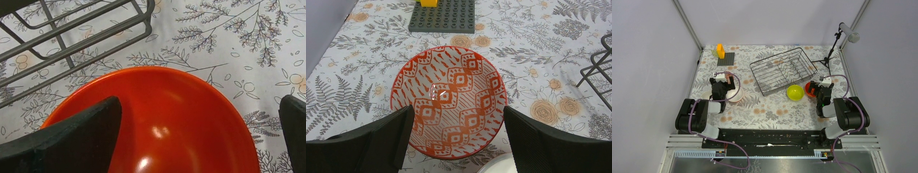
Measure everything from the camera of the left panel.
From the orange bowl at pixel [183, 148] to the spot at pixel [91, 69] it is 10.1 centimetres.
The depth of the orange bowl at pixel [183, 148] is 17.0 centimetres.
The camera's distance to the spot at pixel [231, 59] is greater than its distance to the spot at pixel [80, 155] by 10.2 centimetres.
Between the spot at pixel [210, 97] and the spot at pixel [223, 46], the one closer to the camera is the spot at pixel [210, 97].
Measured from the camera, the spot at pixel [261, 114] is 19.0 centimetres away.
